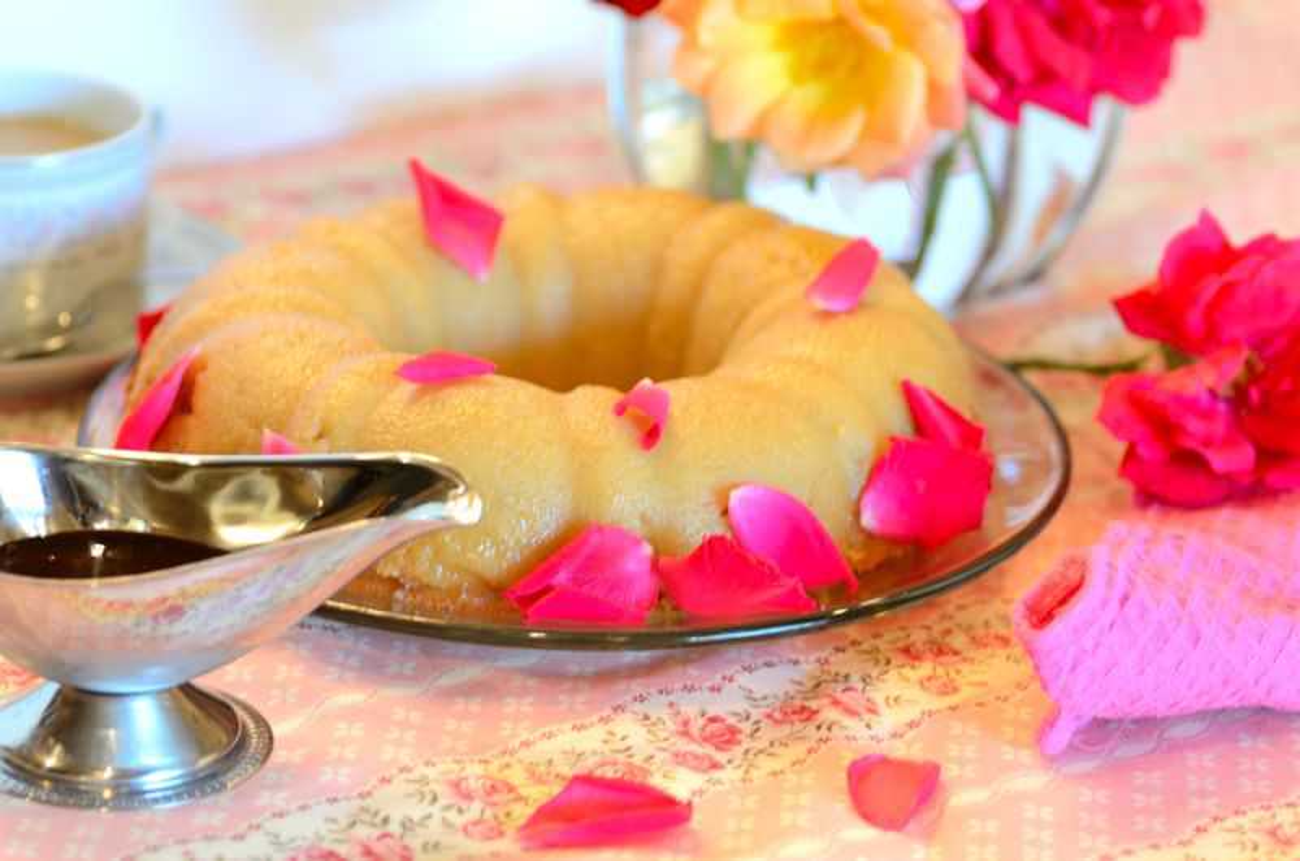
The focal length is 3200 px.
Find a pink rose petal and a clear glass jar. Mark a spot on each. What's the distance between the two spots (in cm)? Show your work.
Pink rose petal: at (602, 814), depth ~ 85.1 cm
Clear glass jar: at (899, 216), depth ~ 112.2 cm
Offset across the image ~ 20.3 cm
Depth offset = 112.2 - 85.1 = 27.1 cm
Distance = sqrt(offset across the image**2 + depth offset**2) = sqrt(20.3**2 + 27.1**2) = 33.9 cm
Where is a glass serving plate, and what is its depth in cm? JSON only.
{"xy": [891, 585], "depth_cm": 92.9}
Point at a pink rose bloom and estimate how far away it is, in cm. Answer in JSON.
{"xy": [1183, 431], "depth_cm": 100.5}
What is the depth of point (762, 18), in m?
1.012
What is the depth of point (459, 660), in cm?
92.7
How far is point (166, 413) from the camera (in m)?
0.954
